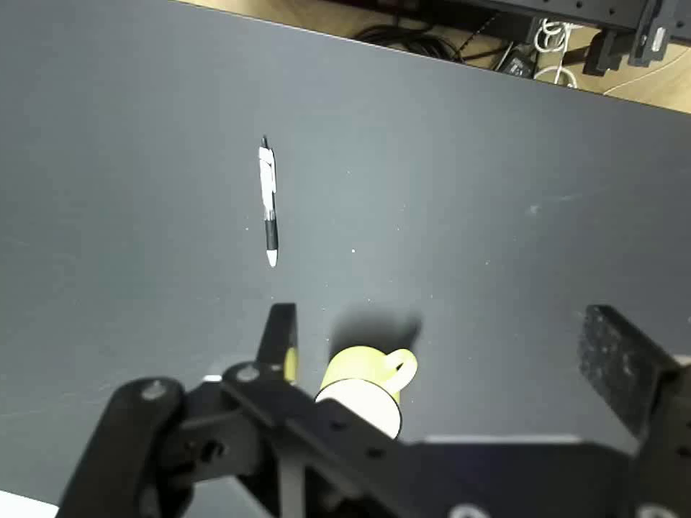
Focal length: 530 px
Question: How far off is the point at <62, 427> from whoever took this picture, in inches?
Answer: 28.1 in

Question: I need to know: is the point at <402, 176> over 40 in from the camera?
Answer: No

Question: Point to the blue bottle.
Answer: Blue bottle not found

